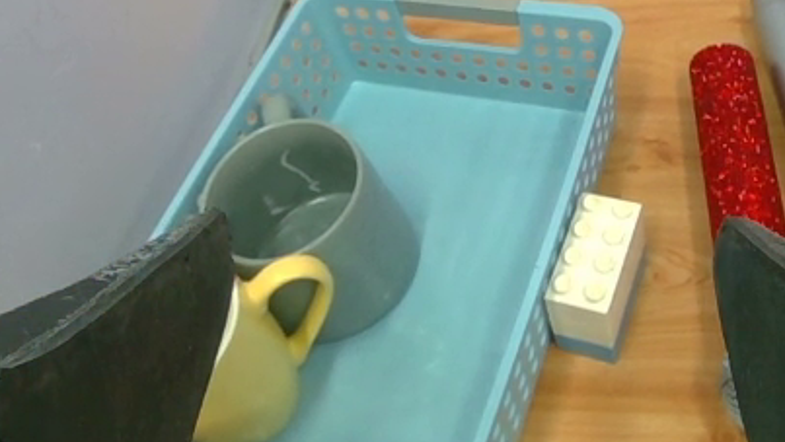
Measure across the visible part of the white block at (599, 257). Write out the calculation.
True span: about 7.2 cm
Edge pixels: (576, 339), (617, 198)
Span in the image = sqrt((617 - 576)^2 + (339 - 198)^2) = 147 px
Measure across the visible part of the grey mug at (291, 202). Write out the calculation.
True span: about 12.4 cm
Edge pixels: (231, 150), (400, 297)
Span in the image = sqrt((400 - 231)^2 + (297 - 150)^2) = 224 px
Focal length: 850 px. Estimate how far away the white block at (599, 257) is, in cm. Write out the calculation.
Distance from the camera = focal length * true span / span in the image = 850 * 7.2 / 147 = 41.6 cm
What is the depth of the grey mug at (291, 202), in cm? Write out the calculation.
Distance from the camera = focal length * true span / span in the image = 850 * 12.4 / 224 = 47.1 cm
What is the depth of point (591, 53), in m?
0.495
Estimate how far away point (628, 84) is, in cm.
55.1
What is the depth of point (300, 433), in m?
0.445
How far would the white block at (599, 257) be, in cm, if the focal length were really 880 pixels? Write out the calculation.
Distance from the camera = focal length * true span / span in the image = 880 * 7.2 / 147 = 43.1 cm
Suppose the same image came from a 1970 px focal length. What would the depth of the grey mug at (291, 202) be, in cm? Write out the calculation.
Distance from the camera = focal length * true span / span in the image = 1970 * 12.4 / 224 = 109.1 cm
